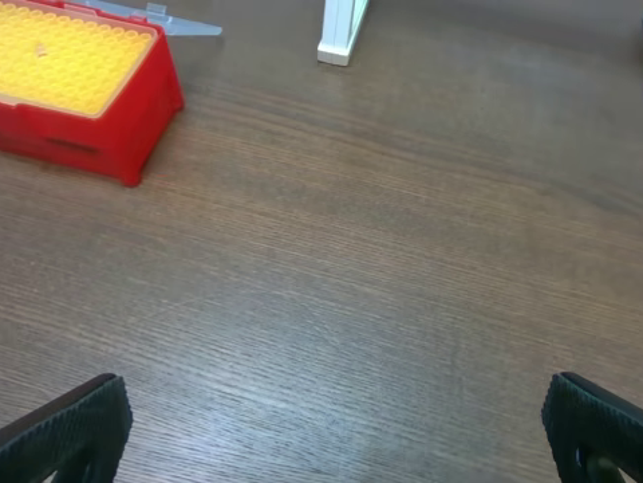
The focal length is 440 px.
Depth of the surface at (66,124) from the viewer?

Roughly 9.6 inches from the viewpoint.

I need to know which is nearer the camera, the surface at (126,30) or the surface at (190,95).

The surface at (126,30) is nearer.

What is the distance between the camera and the surface at (507,401)?

Around 9.1 inches.

